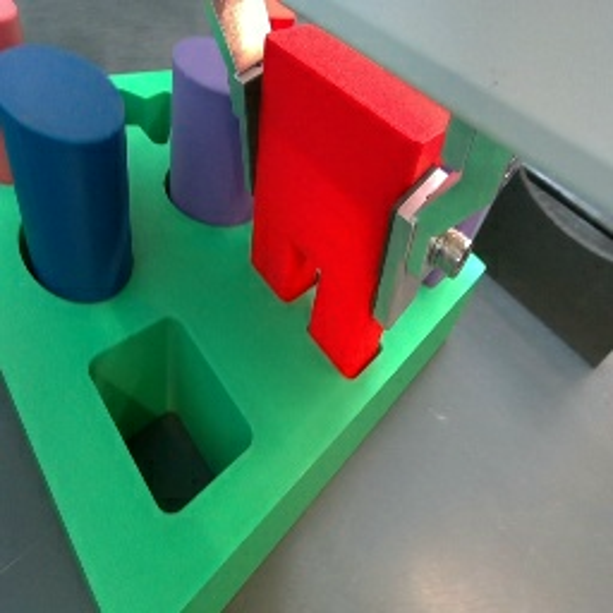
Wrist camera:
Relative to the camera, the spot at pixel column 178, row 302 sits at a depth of 15 cm.
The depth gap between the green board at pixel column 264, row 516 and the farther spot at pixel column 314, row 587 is 4 cm.
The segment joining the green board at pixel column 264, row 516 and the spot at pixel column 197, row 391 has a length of 5 cm.
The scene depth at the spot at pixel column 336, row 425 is 14 cm.
